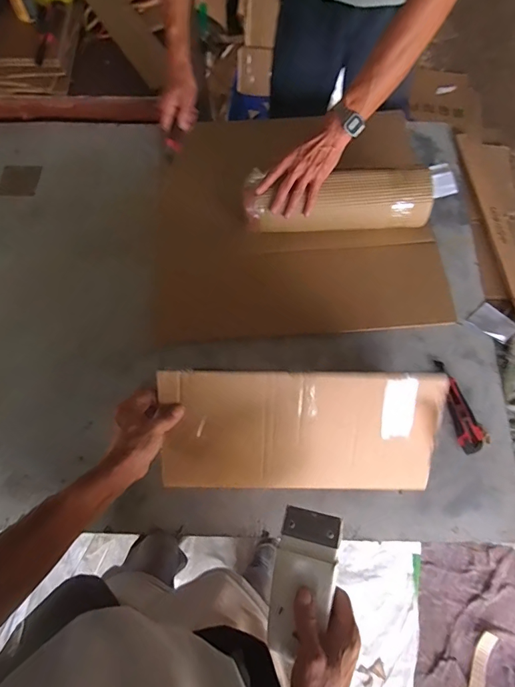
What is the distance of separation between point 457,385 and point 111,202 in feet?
2.65

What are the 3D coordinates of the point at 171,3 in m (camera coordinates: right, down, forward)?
(-0.162, -0.638, 0.751)

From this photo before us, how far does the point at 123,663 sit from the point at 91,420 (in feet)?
1.58

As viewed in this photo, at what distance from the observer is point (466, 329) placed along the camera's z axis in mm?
782

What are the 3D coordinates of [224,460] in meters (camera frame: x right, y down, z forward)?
(-0.049, 0.173, 0.593)

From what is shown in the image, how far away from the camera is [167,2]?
754 millimetres

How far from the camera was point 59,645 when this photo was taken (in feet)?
1.25

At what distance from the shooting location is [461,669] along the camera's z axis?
1.15 meters

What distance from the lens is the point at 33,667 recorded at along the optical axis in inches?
14.66

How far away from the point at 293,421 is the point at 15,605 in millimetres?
374

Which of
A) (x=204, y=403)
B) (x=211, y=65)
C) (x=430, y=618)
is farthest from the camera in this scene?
(x=211, y=65)

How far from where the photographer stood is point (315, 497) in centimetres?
66.9

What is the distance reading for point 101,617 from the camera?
0.39 metres

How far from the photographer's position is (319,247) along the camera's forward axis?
0.82 meters

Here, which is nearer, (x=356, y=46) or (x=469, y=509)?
(x=469, y=509)

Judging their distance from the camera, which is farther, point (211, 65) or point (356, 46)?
point (211, 65)

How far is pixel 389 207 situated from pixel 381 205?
0.058 feet

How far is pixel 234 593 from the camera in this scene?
539mm

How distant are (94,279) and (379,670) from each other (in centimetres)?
133.5

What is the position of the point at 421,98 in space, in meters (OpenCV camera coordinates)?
(0.779, -1.167, 1.904)

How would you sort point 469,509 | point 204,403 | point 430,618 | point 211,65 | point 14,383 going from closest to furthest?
point 204,403
point 469,509
point 14,383
point 430,618
point 211,65

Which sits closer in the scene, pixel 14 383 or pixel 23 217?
pixel 14 383

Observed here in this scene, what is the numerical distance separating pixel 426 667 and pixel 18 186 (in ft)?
5.48
